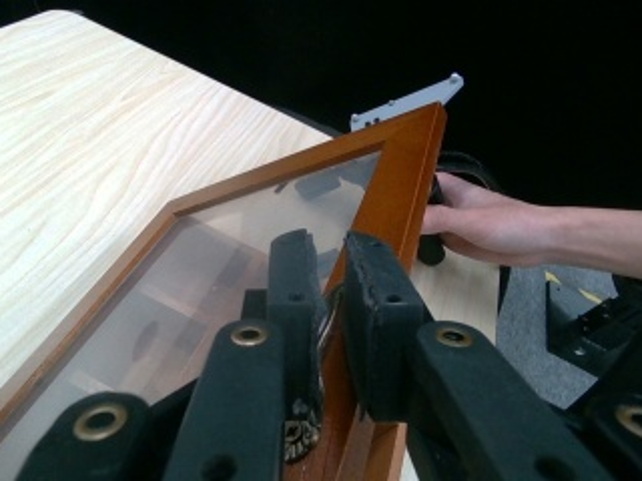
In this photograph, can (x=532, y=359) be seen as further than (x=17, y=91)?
Yes

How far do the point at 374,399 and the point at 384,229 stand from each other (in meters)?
0.089

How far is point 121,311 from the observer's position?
254 mm

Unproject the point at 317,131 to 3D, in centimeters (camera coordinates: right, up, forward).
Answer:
(-0.5, 13.4, 53.7)

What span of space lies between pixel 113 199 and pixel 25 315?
0.408 ft

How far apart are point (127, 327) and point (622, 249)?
1.204 ft

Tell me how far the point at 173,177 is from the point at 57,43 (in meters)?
0.244

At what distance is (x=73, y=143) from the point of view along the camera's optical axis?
38.8 centimetres

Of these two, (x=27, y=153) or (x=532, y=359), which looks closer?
(x=27, y=153)

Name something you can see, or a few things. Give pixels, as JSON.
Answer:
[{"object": "glass lid", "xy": [410, 171]}]

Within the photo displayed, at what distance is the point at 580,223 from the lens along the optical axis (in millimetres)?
362

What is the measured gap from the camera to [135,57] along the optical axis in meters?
0.509

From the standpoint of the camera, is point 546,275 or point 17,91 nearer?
point 17,91

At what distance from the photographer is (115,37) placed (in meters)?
0.520

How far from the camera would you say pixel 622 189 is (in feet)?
1.822

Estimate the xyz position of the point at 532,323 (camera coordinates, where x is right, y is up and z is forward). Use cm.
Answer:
(79.2, -31.4, 170.3)

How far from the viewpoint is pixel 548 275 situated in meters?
1.919

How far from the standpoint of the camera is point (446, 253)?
46.9cm
